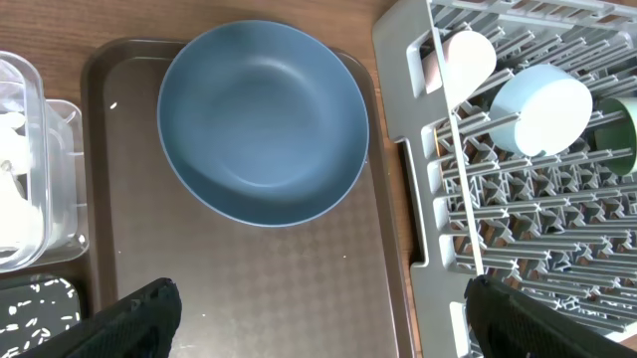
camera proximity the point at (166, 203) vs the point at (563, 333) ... point at (563, 333)
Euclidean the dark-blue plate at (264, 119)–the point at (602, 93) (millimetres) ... 586
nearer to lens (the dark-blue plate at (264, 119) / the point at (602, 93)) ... dark-blue plate at (264, 119)
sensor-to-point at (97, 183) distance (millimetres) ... 284
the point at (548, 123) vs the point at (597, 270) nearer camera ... point at (548, 123)
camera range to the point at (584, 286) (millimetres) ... 418
